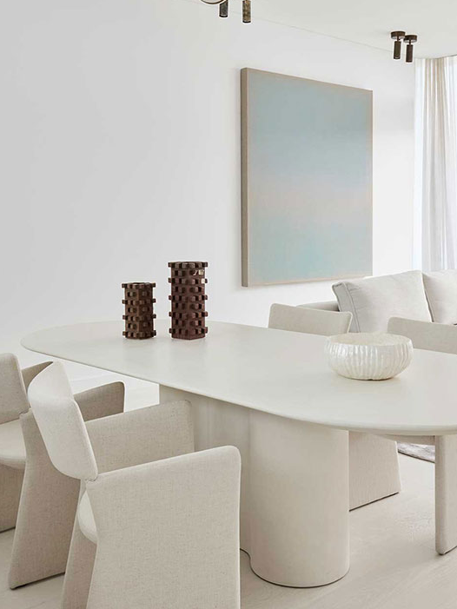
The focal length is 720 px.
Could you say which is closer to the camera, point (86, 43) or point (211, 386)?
point (211, 386)

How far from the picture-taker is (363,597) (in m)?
2.25

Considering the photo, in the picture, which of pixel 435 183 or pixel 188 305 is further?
pixel 435 183

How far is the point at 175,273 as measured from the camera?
2835 millimetres

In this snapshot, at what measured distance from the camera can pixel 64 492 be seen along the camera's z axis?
239 centimetres

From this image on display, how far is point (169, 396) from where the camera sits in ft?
8.83

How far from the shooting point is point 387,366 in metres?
2.06

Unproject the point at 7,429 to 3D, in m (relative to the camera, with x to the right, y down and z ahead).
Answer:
(-0.78, 0.44, 2.62)

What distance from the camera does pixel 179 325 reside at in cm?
285

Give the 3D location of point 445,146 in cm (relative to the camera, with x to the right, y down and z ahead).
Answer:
(212, -154, 690)

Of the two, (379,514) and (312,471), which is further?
(379,514)

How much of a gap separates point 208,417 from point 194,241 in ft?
9.13

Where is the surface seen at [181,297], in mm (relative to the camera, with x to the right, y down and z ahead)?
(-184, -29, 2832)

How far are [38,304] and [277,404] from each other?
290cm

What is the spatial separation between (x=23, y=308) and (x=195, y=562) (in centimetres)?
288

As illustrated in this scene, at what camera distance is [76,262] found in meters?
4.57

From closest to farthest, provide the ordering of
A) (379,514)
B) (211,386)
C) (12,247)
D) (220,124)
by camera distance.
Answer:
(211,386)
(379,514)
(12,247)
(220,124)

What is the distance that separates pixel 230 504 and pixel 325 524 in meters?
0.59

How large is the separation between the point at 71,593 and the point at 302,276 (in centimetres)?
396

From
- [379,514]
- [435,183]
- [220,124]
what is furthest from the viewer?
[435,183]

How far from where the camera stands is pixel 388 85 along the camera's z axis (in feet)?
21.4

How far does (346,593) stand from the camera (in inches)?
89.6

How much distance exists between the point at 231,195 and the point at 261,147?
0.46 metres
